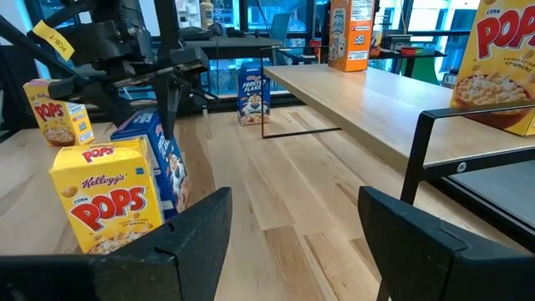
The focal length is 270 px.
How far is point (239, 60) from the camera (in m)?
1.125
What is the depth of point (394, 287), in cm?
8.0
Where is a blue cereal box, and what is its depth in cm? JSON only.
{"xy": [249, 86], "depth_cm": 61.9}
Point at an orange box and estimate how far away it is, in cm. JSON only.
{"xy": [352, 12], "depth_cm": 42.0}
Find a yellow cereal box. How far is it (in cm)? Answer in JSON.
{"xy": [101, 172], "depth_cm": 23.0}
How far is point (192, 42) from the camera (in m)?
1.067
